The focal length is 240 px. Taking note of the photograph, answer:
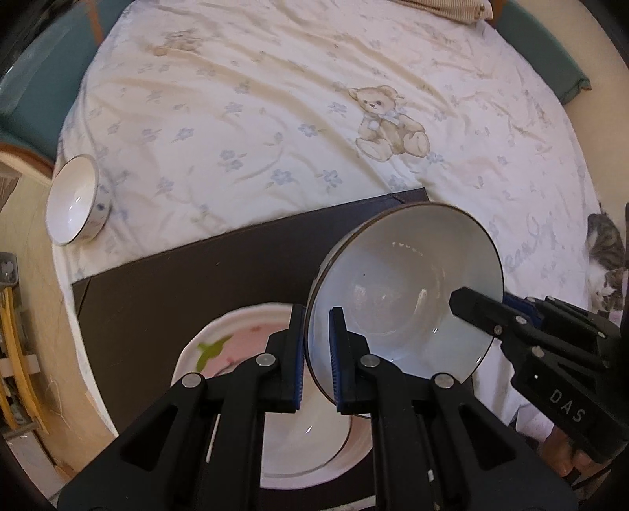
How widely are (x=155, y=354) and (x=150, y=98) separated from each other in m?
0.35

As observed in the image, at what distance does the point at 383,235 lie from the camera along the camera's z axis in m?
0.14

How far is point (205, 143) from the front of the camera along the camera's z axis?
253mm

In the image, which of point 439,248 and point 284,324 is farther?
point 284,324

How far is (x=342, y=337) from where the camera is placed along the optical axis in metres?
0.09

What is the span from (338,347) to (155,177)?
28.4 centimetres

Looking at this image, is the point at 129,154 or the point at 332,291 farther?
the point at 129,154

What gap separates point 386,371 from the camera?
0.232 feet

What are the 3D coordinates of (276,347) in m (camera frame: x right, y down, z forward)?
(-0.015, 0.036, 0.087)

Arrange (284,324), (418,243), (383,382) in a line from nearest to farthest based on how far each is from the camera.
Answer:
(383,382) → (418,243) → (284,324)

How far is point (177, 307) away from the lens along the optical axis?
219mm

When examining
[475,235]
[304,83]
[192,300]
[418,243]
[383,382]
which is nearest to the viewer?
[383,382]

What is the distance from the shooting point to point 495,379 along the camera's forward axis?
0.782 feet

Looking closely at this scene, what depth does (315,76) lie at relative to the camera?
0.28 meters

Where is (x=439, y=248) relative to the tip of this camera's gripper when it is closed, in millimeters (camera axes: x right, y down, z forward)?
(78, -37, 9)

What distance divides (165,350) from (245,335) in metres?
0.11

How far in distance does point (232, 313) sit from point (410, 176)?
0.25 meters

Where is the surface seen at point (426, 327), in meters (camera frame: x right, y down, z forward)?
(0.076, 0.052, 0.150)

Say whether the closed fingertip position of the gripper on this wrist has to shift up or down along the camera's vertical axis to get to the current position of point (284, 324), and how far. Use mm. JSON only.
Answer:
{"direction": "down", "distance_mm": 25}

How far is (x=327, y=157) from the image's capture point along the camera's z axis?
0.27 m

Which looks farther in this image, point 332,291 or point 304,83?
point 304,83

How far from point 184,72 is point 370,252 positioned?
38.4 cm

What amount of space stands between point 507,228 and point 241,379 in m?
0.36

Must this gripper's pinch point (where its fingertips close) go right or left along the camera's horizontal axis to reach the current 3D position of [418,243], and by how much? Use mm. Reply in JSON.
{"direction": "right", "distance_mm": 65}

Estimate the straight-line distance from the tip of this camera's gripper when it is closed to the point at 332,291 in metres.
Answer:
0.02

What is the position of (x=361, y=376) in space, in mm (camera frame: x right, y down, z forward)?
(15, 41, 72)

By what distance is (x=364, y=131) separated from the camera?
27.9cm
